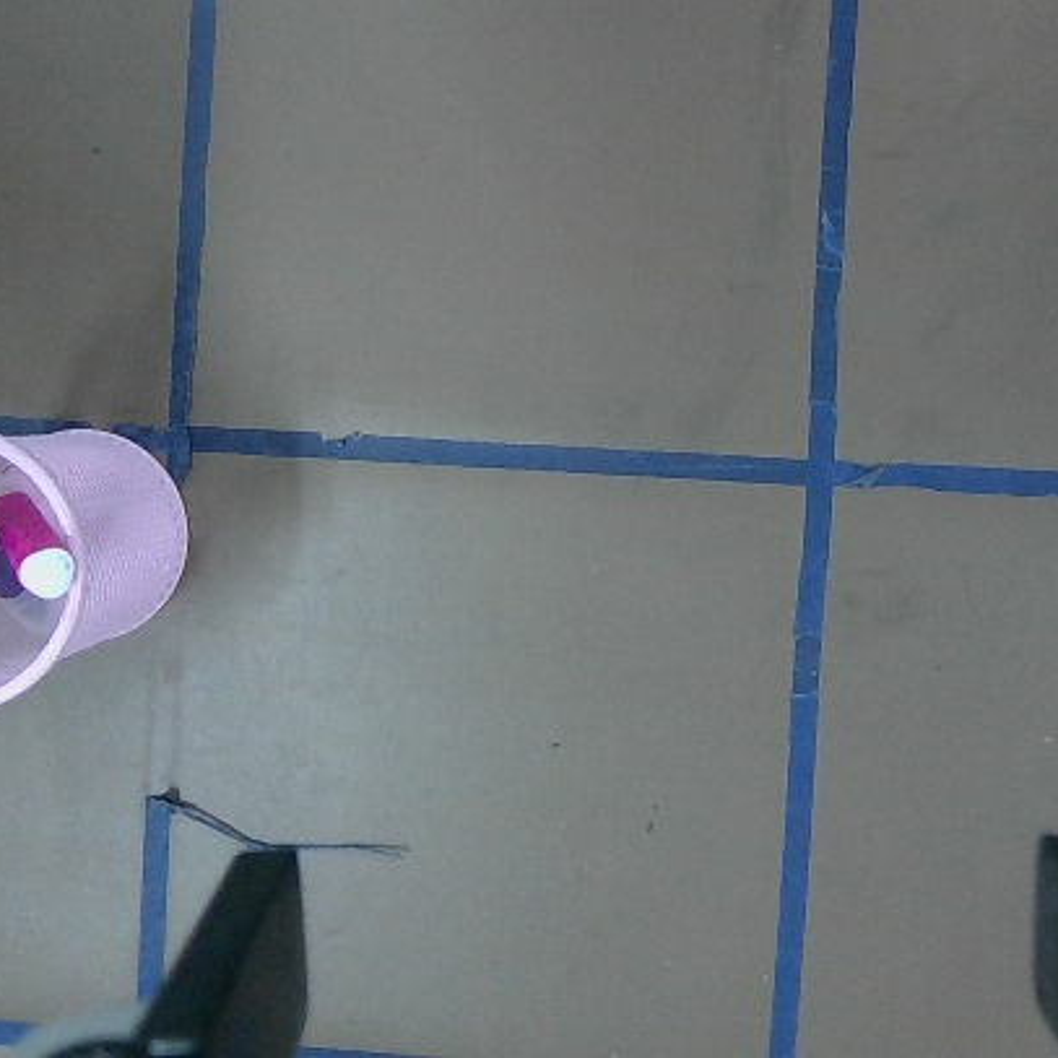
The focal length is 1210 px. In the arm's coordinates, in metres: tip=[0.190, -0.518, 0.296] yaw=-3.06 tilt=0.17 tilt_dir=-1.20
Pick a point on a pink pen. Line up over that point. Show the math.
Pink pen: pixel (42, 565)
Where the gripper would land: (646, 621)
Gap right in the image: about -0.178 m
Gap up in the image: about 0.032 m
Image right, in the arm's axes = (cos(yaw), sin(yaw)) = (cos(-3.06), sin(-3.06)) = (-0.997, -0.082)
Image up, in the arm's axes = (-sin(yaw), cos(yaw)) = (0.082, -0.997)
Move = gap right * image right + gap up * image up = -0.178 * (-0.997, -0.082) + 0.032 * (0.082, -0.997) = (0.180, -0.017) m
New position = tip + move = (0.190, -0.518) + (0.180, -0.017) = (0.370, -0.535) m
Length of the move = sqrt(0.180^2 + (-0.017)^2) = 0.181 m
Lined up already (within 0.02 m)? 0.181 >= 0.02, so no
